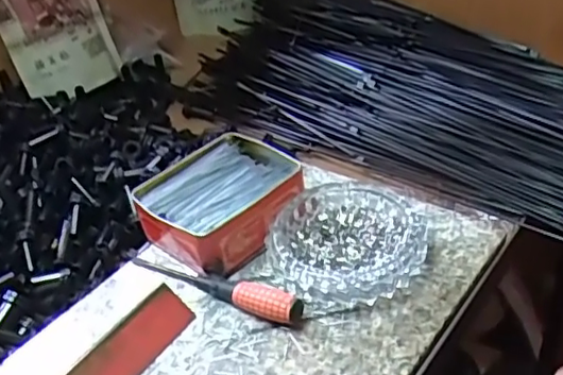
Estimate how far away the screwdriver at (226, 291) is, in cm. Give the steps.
Edges: (132, 258), (302, 314)
Actual span across the line of sight ≈ 14.0 cm
Span in the image = sqrt((302 - 132)^2 + (314 - 258)^2) = 179 px
Focal length ≈ 640 px
Depth = focal length * actual span / span in the image = 640 * 14.0 / 179 = 50.1 cm
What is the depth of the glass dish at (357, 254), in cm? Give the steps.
Edges: (267, 246), (429, 246)
Actual span across the line of sight ≈ 13.0 cm
Span in the image = 429 - 267 = 162 px
Depth = focal length * actual span / span in the image = 640 * 13.0 / 162 = 51.4 cm
